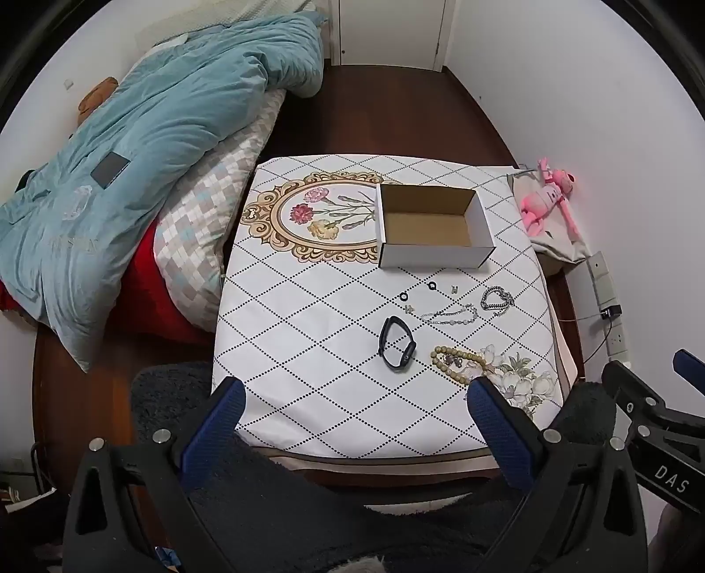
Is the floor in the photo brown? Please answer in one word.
Yes
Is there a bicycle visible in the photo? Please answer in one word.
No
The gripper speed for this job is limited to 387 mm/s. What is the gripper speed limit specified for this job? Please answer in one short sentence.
The gripper speed limit is 387 mm/s.
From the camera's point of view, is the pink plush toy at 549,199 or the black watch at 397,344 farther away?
The pink plush toy
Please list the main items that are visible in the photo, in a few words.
Table, open box, wristband, jewellery, bed, quilt, pink toy
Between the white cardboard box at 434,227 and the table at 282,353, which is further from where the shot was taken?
The white cardboard box
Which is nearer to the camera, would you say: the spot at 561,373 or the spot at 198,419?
The spot at 198,419
